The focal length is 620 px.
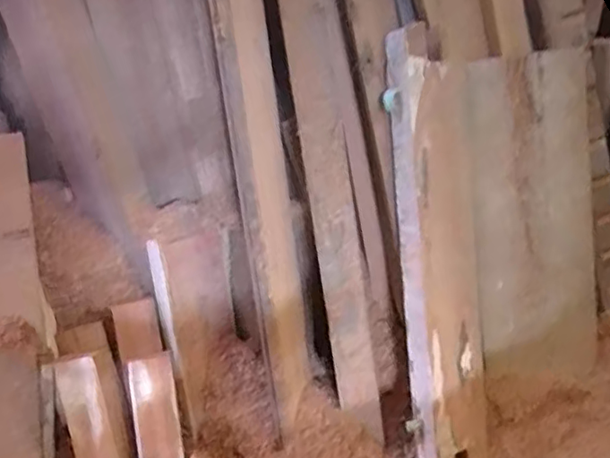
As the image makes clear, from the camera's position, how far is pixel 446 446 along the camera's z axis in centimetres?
108.8

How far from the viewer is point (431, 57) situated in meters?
1.024

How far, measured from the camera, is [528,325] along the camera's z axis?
121.8cm

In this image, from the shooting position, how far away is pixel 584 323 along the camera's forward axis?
4.082 feet

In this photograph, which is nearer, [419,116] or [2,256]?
[2,256]

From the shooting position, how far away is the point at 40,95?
1.085 m

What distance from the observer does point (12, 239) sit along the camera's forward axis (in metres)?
0.922

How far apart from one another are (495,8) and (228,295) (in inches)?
28.04

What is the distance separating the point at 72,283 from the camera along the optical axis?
1.018 m

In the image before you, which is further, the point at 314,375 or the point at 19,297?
the point at 314,375

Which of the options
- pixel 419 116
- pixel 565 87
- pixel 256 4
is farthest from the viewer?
pixel 565 87

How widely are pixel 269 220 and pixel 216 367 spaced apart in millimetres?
288

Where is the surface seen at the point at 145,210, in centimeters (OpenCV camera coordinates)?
(-26.4, -3.1, 102.5)

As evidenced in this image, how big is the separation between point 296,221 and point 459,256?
299mm

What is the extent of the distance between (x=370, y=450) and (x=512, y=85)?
0.717 metres

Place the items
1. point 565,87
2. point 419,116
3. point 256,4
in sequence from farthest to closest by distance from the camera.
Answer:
point 565,87
point 419,116
point 256,4

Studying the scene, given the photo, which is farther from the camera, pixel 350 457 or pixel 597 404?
pixel 597 404

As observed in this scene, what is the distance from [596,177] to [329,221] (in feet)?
1.913

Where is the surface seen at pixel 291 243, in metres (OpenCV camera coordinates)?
(-0.024, 0.026, 1.109)

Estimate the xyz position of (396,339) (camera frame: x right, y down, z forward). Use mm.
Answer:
(176, 212, 1183)

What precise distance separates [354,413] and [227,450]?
0.778 feet

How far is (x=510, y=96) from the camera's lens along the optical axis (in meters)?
1.131

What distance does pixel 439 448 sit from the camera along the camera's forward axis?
1.075 meters
